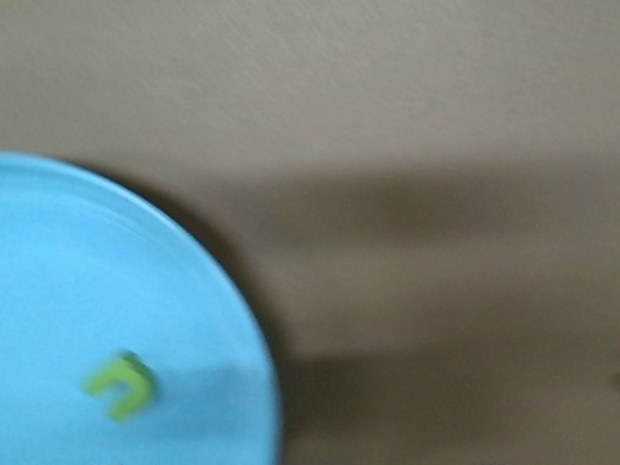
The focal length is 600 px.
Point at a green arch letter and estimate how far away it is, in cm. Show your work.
Location: (127, 380)
Edge pixels: (104, 367), (142, 407)
Span in pixels = √((142 - 104)² + (407 - 367)²) = 55 px
True span ≈ 2.3 cm
Distance from the camera = focal length × true span / span in pixels = 600 × 2.3 / 55 = 25.1 cm
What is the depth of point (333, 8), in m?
0.220
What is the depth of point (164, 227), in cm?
21.7
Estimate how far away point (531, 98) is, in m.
0.225
